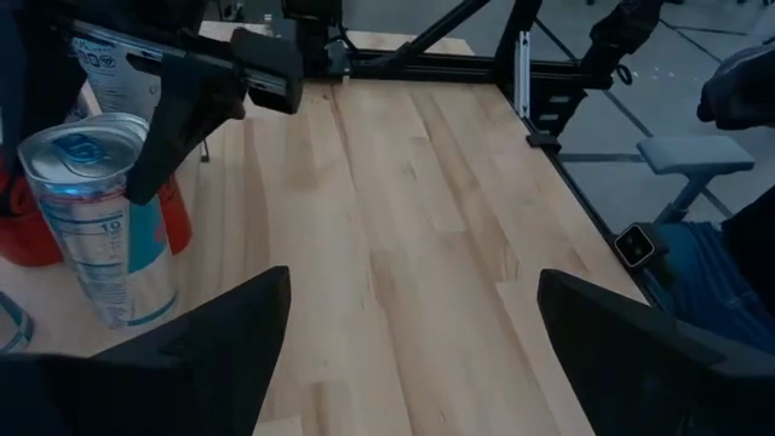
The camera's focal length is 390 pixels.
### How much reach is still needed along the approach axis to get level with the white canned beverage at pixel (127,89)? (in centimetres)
About 25.1 cm

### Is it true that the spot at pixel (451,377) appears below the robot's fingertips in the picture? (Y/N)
Y

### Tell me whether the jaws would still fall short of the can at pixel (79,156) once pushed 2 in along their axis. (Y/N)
Y

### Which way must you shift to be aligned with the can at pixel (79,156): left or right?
Left

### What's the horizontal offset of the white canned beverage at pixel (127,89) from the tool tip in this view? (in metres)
Left by 0.234 m

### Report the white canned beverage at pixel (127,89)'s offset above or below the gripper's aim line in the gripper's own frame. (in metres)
Up by 0.049 m

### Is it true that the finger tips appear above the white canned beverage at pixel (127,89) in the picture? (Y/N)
N

